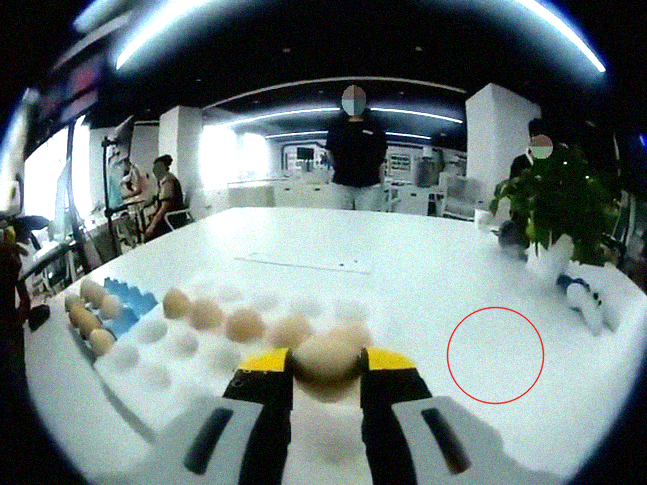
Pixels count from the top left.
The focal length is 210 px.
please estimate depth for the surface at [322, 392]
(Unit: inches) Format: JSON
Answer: {"answer_in": 3.6}
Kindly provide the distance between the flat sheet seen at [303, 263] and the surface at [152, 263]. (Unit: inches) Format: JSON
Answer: {"answer_in": 15.5}
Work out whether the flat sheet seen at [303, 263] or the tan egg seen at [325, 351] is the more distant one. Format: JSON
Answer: {"answer": "flat sheet"}
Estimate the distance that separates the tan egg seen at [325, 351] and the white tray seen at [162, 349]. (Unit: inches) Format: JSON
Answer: {"answer_in": 7.1}
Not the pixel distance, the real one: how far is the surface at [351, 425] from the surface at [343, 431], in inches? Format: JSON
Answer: {"answer_in": 0.3}
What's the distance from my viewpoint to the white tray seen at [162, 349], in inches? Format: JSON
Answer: {"answer_in": 6.0}
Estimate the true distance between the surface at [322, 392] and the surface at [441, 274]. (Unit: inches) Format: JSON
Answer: {"answer_in": 14.3}
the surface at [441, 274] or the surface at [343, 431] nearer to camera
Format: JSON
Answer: {"answer": "surface at [343, 431]"}
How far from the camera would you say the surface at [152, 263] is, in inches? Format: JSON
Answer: {"answer_in": 15.8}
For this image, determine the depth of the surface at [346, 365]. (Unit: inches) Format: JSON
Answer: {"answer_in": 3.8}
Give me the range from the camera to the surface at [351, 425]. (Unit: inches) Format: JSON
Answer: {"answer_in": 4.3}
